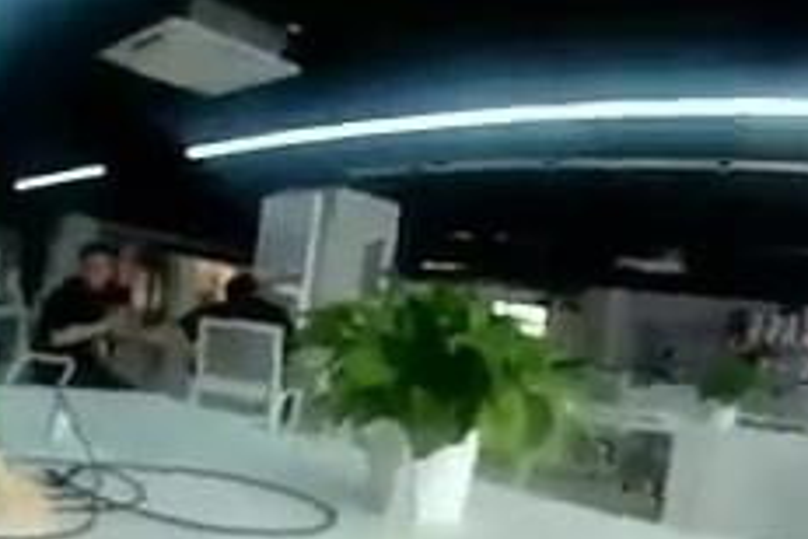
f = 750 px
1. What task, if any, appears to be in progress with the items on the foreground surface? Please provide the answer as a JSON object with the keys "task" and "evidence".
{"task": "unclear", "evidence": "No gripper is plainly seen handling any item on the foreground surface."}
2. Can you estimate how wide the potted plant @ (431,383) actually is? Roughly is fine.
The span of the potted plant @ (431,383) from edge to edge is 277 mm.
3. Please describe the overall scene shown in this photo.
The photo shows a blurry, tilted view of an indoor space with a dark ceiling and bright linear lights. A pale surface in the foreground holds a leafy green item in a white container and a loose dark cable. In the background on the left, two people appear to be seated near a white-framed chair.
4. What's the camera depth reading for the potted plant @ (431,383)? Roughly is fine.
The potted plant @ (431,383) lies at roughly 907 mm from the camera.
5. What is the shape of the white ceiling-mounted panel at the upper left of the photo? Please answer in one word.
Rectangular
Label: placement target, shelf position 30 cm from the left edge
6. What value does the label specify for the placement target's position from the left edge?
The label specifies a position of 30 cm from the left edge.
